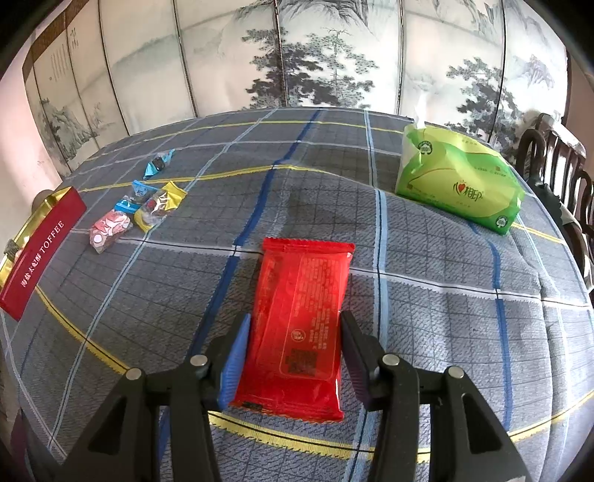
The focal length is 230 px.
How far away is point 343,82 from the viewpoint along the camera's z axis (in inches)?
28.51

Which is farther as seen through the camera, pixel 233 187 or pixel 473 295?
pixel 233 187

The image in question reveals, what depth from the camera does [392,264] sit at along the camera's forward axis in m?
0.145

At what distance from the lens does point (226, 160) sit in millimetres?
275

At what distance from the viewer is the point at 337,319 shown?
0.367 feet

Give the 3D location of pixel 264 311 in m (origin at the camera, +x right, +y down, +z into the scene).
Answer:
(-0.015, 0.030, 0.119)

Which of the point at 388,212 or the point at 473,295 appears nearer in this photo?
the point at 473,295

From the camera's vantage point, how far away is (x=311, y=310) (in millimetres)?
116

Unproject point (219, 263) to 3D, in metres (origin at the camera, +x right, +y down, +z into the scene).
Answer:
(-0.053, 0.005, 0.160)

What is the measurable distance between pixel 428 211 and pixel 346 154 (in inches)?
5.69

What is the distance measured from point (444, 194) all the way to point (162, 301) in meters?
0.248

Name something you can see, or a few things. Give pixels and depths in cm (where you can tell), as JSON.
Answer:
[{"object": "folding screen", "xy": [334, 56]}, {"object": "grey checked tablecloth", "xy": [427, 260], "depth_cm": 14.2}, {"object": "green tissue pack", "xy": [457, 185], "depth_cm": 15.5}]

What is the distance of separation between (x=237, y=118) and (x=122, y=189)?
29.3cm

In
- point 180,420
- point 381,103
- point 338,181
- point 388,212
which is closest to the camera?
point 180,420

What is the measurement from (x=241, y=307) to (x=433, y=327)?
0.395ft

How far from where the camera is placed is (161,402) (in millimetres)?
61

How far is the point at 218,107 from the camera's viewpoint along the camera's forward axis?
0.899m

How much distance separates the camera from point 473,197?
152 millimetres
